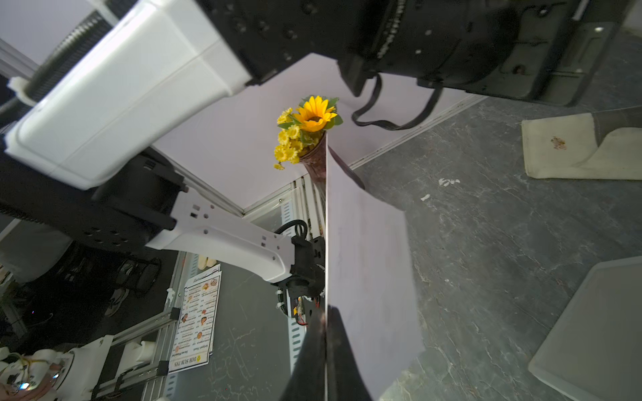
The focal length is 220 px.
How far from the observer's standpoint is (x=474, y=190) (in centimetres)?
43.0

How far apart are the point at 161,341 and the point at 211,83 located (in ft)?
2.566

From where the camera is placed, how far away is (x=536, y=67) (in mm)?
142

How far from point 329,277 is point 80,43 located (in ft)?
0.608

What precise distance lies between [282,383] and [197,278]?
0.413 meters

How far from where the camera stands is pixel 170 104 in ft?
0.398

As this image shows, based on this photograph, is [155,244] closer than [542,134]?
Yes

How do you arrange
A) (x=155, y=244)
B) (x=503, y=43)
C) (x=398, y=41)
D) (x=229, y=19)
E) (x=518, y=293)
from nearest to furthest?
(x=229, y=19) → (x=398, y=41) → (x=503, y=43) → (x=155, y=244) → (x=518, y=293)

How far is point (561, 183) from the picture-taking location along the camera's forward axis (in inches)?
14.52

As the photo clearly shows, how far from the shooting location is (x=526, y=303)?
32.0 centimetres

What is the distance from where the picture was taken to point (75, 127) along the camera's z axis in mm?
131

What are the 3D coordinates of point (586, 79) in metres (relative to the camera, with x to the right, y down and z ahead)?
(0.163, -0.066, 0.138)

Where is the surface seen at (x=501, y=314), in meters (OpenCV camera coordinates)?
(0.261, 0.163, 0.327)

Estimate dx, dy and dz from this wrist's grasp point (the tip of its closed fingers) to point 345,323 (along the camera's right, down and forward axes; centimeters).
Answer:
(1.0, 0.2, 0.4)

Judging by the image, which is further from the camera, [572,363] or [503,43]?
[572,363]

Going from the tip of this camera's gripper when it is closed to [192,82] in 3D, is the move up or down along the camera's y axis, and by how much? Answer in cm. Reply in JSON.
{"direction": "up", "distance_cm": 10.3}

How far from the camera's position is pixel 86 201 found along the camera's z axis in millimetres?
180

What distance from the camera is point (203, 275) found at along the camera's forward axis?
678 mm

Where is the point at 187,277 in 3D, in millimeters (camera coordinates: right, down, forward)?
(-429, 242, 710)

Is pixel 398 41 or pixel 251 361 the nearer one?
pixel 398 41

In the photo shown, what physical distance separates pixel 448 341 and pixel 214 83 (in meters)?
0.424

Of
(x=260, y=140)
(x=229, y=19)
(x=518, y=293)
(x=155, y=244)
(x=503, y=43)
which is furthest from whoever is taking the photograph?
(x=260, y=140)

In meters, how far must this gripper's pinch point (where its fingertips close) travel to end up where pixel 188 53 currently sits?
0.128

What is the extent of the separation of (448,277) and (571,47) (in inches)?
12.93

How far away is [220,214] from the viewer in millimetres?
294

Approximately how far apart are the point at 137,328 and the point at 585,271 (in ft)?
3.373

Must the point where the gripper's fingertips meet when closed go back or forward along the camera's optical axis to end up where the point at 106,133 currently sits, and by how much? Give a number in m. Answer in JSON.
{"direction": "forward", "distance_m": 0.039}
